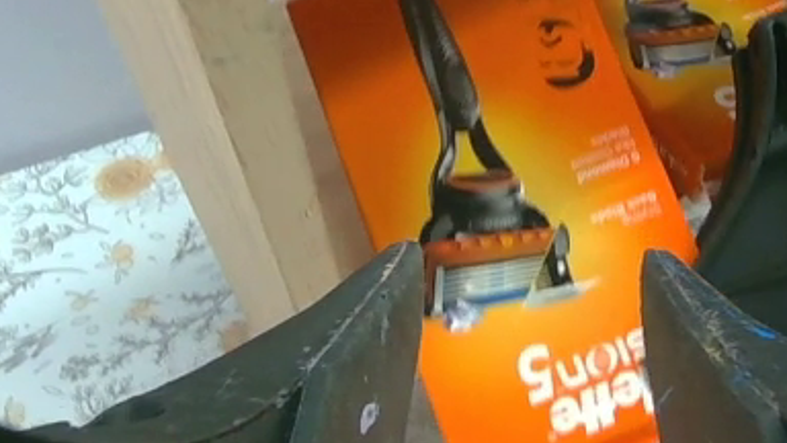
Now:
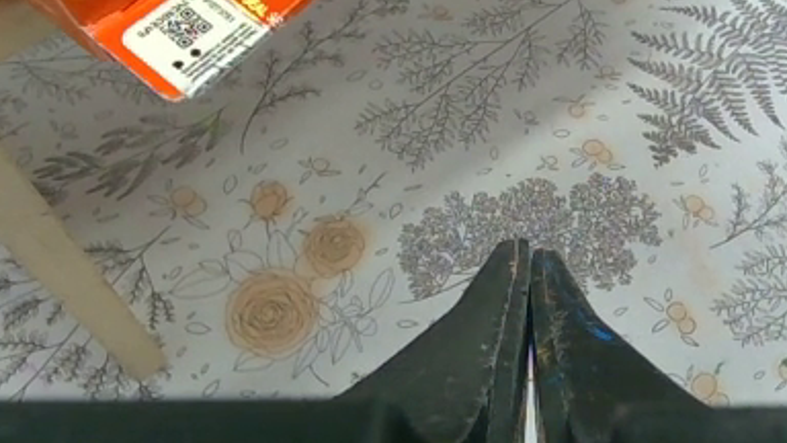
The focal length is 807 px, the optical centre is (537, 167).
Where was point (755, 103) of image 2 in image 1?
out of view
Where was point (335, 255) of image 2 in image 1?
out of view
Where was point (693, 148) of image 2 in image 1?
out of view
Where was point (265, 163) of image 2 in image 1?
hidden
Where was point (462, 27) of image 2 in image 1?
hidden
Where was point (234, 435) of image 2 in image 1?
on the gripper
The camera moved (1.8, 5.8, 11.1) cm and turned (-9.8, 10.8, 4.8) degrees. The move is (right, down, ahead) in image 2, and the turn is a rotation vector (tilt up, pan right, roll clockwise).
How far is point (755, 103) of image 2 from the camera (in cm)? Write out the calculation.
Match in image 1: out of view, so can't triangulate
Depth ≈ 45.8 cm
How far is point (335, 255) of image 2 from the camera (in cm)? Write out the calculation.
Match in image 1: out of view, so can't triangulate
Depth ≈ 37.2 cm
